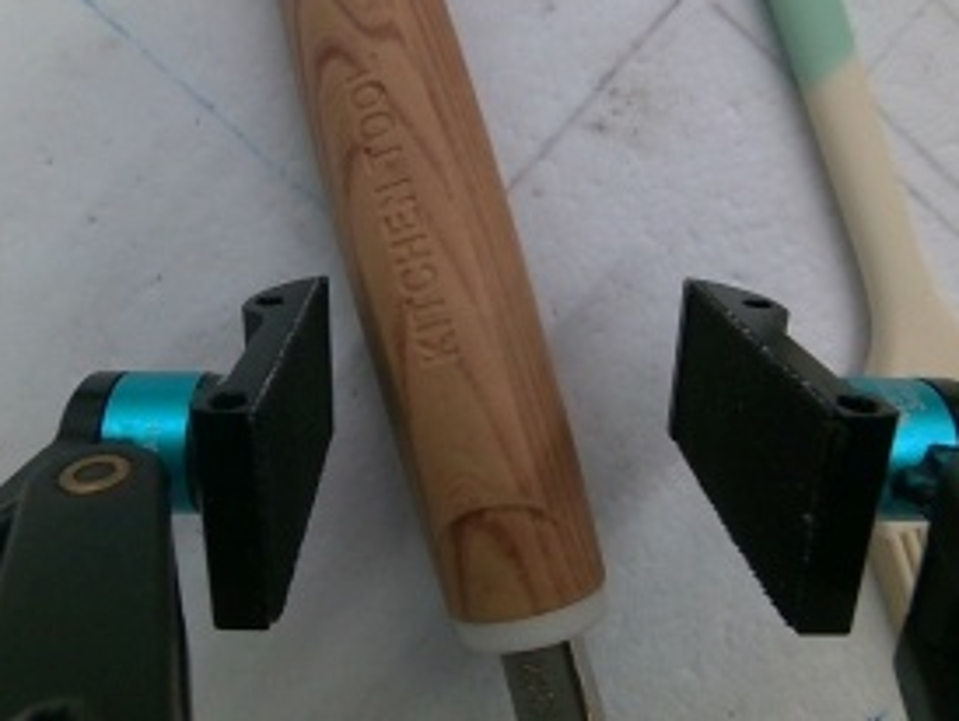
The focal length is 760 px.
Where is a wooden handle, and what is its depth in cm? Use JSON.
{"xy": [428, 239], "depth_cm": 9.6}
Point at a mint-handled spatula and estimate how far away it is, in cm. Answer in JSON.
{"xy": [922, 344], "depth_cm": 11.9}
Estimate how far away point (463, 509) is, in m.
0.093
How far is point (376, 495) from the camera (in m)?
0.113
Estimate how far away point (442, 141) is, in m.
0.097
